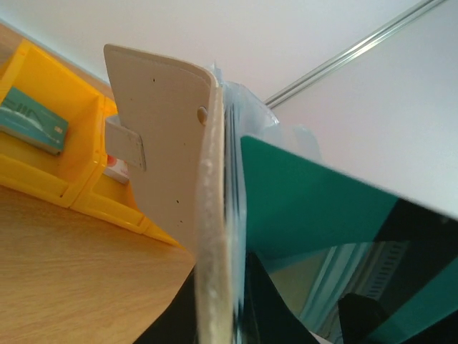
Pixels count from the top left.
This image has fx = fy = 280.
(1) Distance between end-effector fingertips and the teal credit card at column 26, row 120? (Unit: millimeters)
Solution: 386 mm.
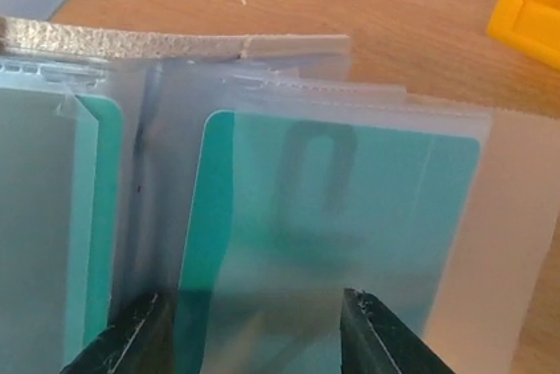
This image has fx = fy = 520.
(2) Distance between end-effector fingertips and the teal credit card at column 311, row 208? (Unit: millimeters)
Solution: 25 mm.
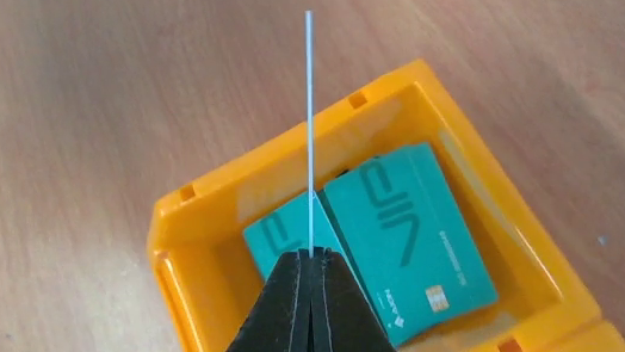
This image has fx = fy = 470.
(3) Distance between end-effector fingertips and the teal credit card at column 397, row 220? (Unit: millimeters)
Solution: 159 mm.
